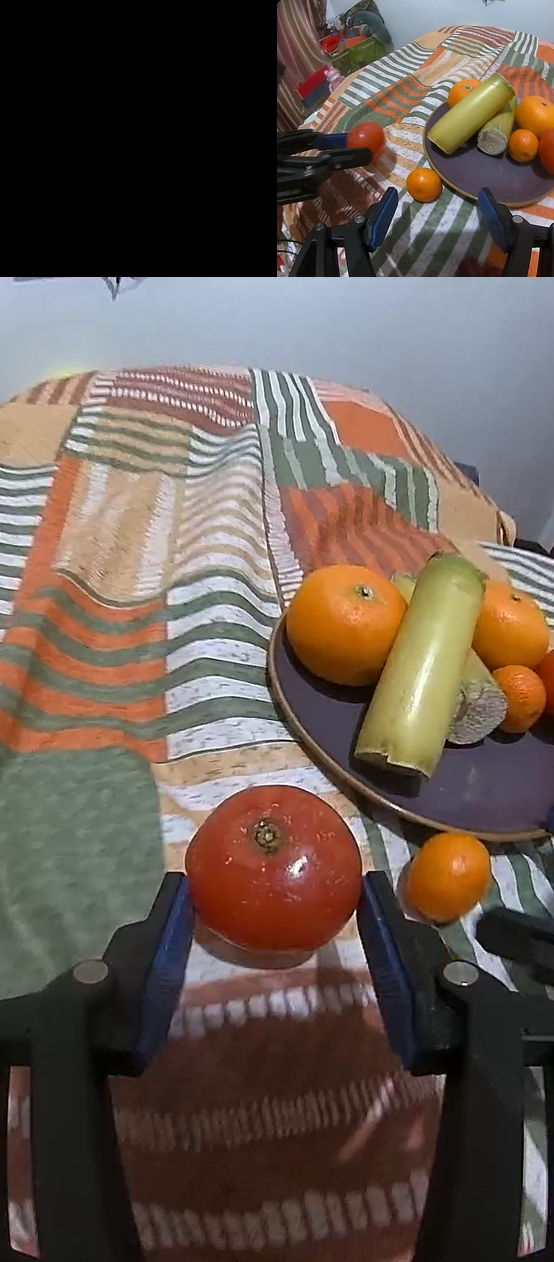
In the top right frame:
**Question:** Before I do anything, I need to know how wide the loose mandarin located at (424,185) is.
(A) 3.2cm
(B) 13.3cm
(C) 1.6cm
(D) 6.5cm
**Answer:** A

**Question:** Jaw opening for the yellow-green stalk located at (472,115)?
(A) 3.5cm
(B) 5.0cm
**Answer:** A

